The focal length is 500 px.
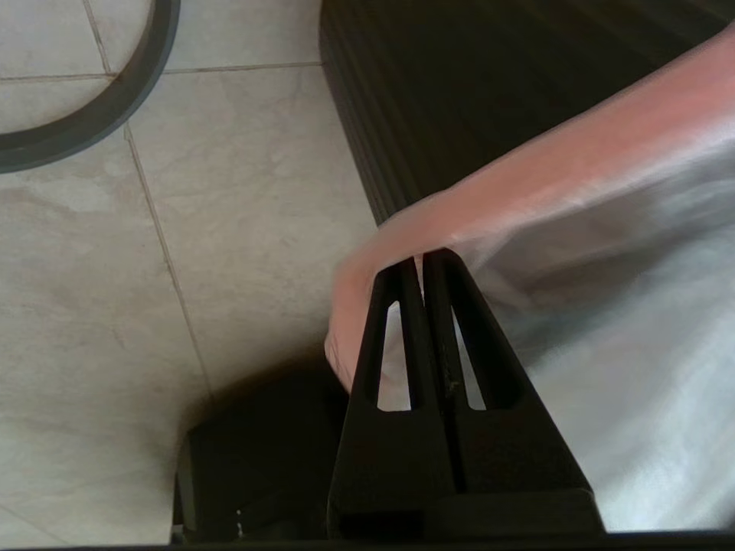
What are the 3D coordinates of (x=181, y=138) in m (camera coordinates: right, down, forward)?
(-0.130, -0.096, 0.348)

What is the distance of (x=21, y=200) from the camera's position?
351 mm

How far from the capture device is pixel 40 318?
438 mm

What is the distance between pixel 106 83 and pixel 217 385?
389 millimetres

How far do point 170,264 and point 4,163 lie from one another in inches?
5.70

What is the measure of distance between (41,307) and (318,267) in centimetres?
24.4

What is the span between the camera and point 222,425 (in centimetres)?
56.9

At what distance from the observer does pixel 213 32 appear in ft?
0.989

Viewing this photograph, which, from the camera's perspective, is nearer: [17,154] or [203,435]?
[17,154]

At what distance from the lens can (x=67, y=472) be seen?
0.653 m

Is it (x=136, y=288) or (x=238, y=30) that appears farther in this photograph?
(x=136, y=288)

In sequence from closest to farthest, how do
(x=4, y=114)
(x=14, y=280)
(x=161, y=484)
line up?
1. (x=4, y=114)
2. (x=14, y=280)
3. (x=161, y=484)

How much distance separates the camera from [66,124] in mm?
315

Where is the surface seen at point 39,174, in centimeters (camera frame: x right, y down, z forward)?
(-22.4, -6.9, 34.0)

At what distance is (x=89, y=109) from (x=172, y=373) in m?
0.329

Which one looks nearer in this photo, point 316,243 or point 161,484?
point 316,243

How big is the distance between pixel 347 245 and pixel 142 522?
708mm

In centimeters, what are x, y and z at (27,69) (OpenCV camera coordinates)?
(-19.7, -11.9, 28.8)

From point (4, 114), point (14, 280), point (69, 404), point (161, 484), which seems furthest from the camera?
point (161, 484)

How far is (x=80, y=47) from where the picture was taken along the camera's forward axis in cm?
28.8

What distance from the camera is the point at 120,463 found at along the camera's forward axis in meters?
0.680

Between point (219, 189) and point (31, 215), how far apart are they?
133mm

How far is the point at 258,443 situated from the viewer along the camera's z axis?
523mm
